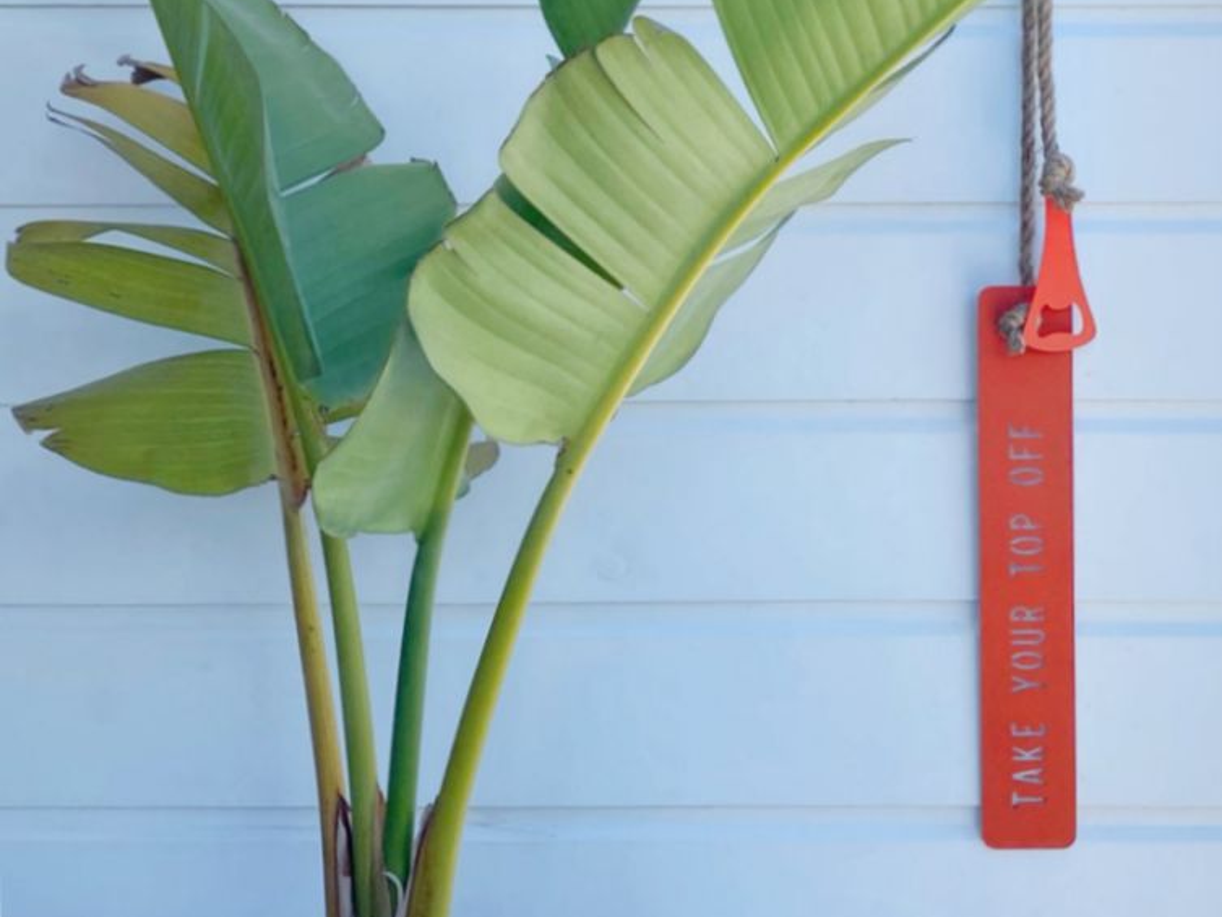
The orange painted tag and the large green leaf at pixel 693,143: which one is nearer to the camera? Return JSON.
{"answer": "large green leaf"}

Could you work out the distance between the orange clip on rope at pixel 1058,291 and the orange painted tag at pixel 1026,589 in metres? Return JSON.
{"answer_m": 0.25}

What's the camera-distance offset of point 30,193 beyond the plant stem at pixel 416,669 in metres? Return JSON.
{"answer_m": 0.29}

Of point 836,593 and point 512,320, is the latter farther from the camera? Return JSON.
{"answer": false}

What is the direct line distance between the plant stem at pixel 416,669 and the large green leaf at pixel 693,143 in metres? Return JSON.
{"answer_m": 0.43}

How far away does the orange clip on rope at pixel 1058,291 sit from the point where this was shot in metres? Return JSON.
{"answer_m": 1.82}

